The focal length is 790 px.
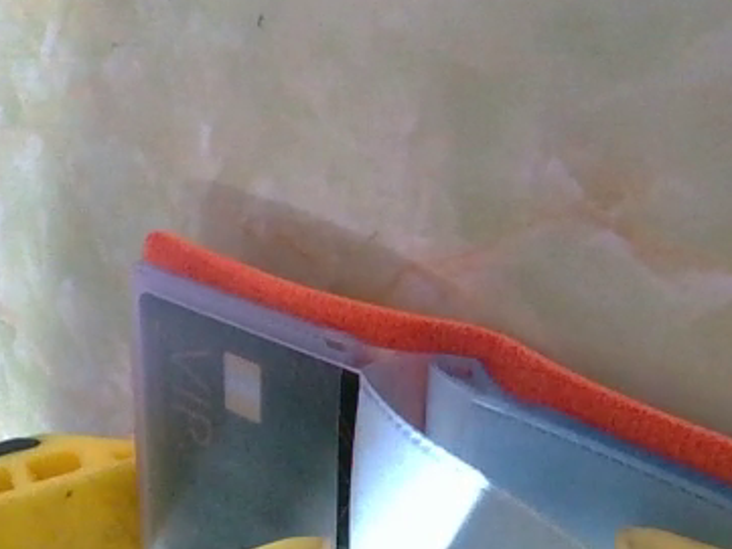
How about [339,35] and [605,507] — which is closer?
[605,507]

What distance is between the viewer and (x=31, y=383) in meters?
0.250

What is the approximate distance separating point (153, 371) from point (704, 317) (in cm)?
10.0

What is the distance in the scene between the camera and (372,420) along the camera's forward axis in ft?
0.384

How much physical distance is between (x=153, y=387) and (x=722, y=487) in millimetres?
102

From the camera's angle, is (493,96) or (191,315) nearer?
(493,96)

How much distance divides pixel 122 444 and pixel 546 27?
13.6cm

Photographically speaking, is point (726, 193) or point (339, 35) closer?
point (726, 193)

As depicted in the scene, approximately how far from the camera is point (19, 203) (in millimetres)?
230

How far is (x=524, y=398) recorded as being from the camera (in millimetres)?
110

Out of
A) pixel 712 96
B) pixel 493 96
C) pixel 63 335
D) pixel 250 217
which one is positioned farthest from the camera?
pixel 63 335

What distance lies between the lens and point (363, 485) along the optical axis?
0.120 meters

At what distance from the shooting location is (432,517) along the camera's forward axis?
11.2 cm

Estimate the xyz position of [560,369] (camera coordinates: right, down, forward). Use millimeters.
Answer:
(27, 13, 106)

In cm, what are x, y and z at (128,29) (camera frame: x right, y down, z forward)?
(-4.9, -5.2, 17.1)

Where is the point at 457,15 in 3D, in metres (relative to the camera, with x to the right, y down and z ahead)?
(0.013, -0.036, 0.109)

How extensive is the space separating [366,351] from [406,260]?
0.016m

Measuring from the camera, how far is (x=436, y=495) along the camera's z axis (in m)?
0.111

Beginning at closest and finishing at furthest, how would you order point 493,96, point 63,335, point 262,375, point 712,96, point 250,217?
point 712,96 < point 493,96 < point 262,375 < point 250,217 < point 63,335

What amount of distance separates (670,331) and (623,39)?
0.118 feet

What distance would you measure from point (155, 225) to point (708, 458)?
0.128 meters

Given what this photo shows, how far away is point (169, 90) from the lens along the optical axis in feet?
0.538

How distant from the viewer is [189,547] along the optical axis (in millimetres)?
156
